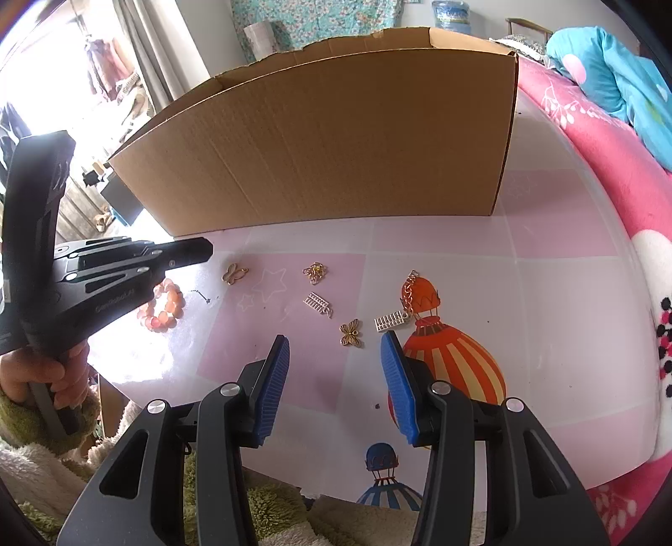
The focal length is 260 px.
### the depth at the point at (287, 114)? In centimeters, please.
11.3 centimeters

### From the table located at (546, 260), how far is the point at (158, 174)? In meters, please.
0.284 meters

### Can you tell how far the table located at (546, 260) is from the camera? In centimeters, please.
12.4 centimeters

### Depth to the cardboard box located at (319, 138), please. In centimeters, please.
12.6 centimeters

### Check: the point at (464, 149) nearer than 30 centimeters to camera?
yes

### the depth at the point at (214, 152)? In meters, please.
0.138 meters

